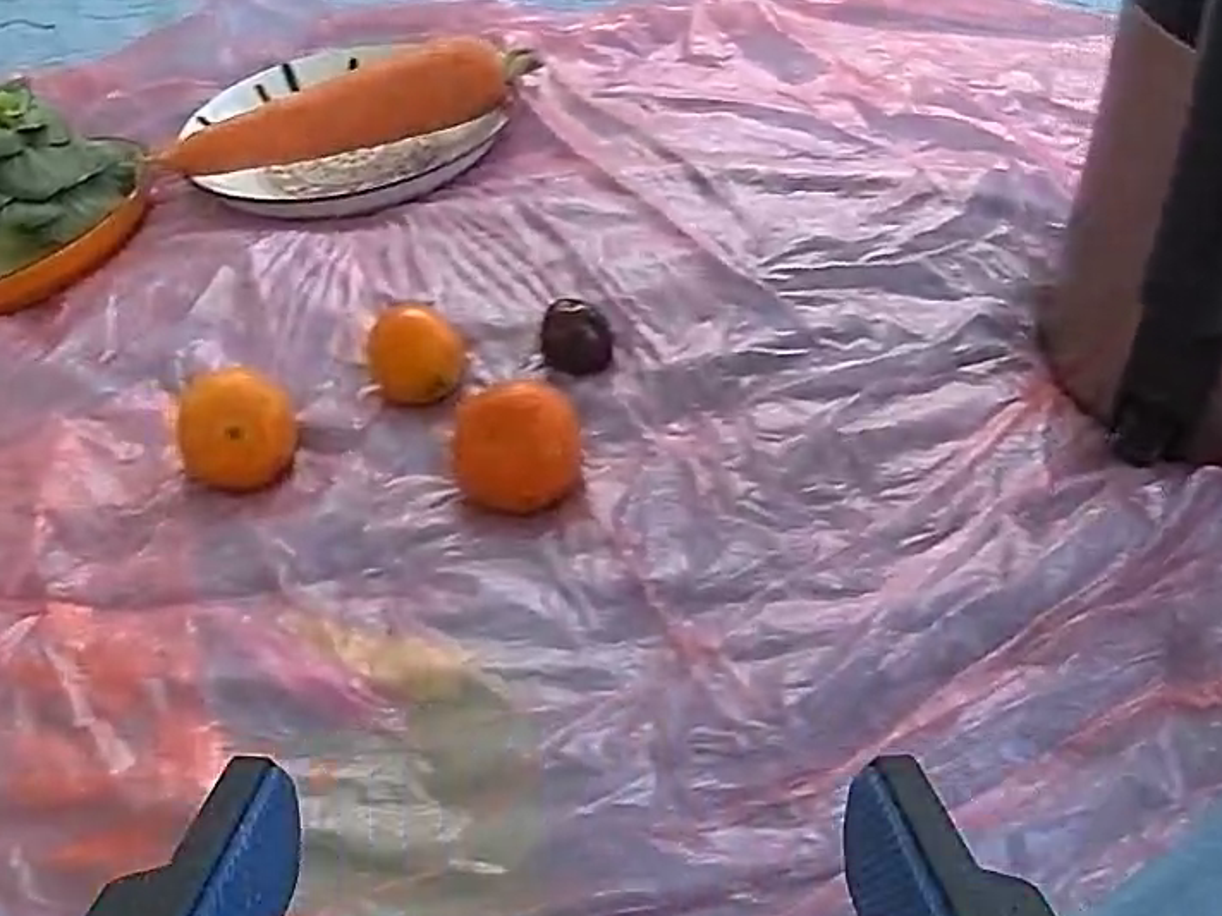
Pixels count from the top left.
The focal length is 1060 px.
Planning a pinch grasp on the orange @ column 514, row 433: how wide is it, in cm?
Just about 4.3 cm.
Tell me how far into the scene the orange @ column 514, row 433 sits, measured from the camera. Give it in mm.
Close to 348 mm.
